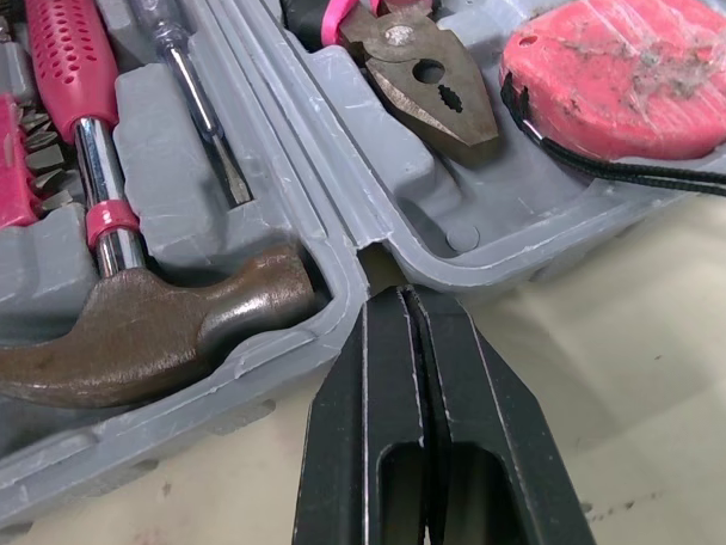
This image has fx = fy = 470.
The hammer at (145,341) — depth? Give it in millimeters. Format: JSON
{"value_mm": 94}
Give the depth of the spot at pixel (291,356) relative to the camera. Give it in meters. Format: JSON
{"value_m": 0.092}
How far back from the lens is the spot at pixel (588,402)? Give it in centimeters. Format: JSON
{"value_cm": 10.0}
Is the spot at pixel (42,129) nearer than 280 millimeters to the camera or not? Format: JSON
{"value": true}
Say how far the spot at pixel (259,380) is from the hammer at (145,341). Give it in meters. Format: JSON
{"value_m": 0.025}
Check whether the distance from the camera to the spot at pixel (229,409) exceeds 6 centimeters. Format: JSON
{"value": true}
